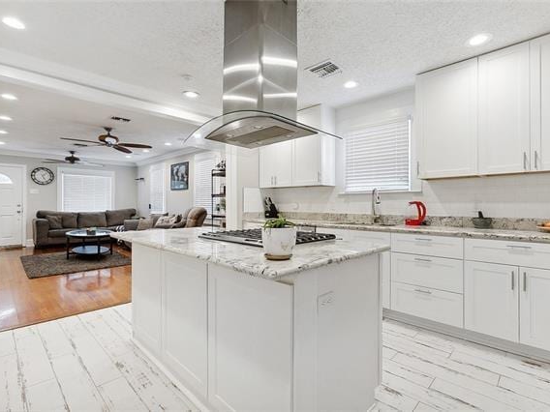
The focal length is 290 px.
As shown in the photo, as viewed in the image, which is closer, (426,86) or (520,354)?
(520,354)

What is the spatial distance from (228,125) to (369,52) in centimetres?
162

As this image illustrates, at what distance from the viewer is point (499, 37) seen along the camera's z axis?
2287 millimetres

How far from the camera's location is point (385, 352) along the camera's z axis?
2274 mm

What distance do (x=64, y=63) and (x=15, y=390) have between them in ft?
9.26

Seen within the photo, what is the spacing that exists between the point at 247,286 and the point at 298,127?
3.46 feet

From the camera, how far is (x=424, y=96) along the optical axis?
9.59 ft

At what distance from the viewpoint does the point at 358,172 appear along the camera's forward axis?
3.82 m

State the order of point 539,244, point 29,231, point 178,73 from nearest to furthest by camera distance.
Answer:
1. point 539,244
2. point 178,73
3. point 29,231

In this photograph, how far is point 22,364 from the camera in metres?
2.21

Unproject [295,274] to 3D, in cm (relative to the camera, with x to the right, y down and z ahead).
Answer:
(9, 28, 117)

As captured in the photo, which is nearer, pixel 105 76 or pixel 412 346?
pixel 412 346

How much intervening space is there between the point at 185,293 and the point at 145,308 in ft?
2.34

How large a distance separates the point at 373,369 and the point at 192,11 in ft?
8.75

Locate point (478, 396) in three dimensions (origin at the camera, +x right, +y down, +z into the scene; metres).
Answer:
(1.26, 1.17, 1.73)

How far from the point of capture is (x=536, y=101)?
227 cm

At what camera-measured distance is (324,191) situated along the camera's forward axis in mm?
4188

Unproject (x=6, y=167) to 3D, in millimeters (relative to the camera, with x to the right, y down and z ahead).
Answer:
(-6815, -971, 7695)

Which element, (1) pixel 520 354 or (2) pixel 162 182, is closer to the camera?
(1) pixel 520 354

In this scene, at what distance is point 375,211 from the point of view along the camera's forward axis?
11.6ft

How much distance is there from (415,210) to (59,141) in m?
7.28

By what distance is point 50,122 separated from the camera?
5.06 metres

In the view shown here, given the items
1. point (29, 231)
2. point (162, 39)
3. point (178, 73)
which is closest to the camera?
point (162, 39)
